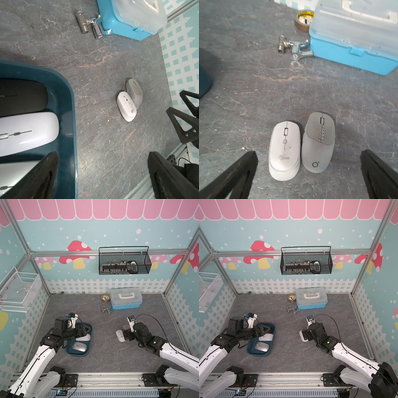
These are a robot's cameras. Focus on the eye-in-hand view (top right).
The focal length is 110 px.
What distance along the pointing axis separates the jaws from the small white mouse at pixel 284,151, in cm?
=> Approximately 7.7cm.
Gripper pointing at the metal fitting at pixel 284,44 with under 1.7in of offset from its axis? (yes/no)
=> No
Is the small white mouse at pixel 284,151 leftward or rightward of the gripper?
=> Left.
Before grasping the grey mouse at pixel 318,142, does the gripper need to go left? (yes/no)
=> No
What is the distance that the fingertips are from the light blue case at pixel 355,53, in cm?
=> Around 29.3cm, I'd say.
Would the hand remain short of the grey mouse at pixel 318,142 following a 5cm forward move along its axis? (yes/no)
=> Yes
